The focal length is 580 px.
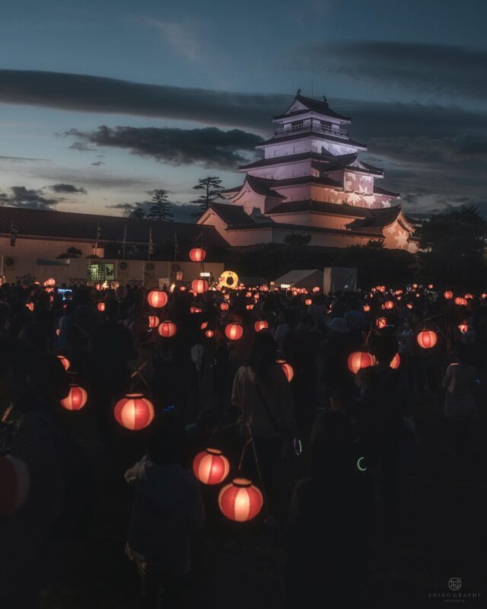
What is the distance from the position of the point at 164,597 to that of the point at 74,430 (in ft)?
16.4

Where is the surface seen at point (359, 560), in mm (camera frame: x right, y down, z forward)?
(567, 1251, 2822)

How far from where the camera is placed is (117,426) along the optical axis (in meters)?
6.66

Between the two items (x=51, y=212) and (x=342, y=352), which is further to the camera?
(x=51, y=212)

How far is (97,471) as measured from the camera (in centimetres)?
630

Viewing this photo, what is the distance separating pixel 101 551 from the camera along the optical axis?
4617mm

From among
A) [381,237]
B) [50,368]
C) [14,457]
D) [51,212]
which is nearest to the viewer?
[14,457]

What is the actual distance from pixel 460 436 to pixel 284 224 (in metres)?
42.7

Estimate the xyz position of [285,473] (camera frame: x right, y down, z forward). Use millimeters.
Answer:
(470, 1877, 6434)

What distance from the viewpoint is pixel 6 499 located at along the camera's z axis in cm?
201

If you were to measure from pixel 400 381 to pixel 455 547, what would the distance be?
143 centimetres

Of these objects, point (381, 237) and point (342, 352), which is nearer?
point (342, 352)

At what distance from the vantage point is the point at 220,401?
854 cm

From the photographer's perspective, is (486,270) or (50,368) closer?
(50,368)

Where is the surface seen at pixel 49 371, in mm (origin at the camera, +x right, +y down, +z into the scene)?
(-883, 304, 2635)

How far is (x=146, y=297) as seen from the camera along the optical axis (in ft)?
35.8

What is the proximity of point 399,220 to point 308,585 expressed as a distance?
5307 cm

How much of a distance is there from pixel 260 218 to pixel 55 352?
147 feet

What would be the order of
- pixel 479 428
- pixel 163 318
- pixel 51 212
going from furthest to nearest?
pixel 51 212
pixel 163 318
pixel 479 428

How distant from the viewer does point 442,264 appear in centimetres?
3712

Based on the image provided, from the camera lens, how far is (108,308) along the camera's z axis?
673cm

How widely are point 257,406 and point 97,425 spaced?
11.8 ft

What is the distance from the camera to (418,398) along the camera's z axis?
1041 centimetres
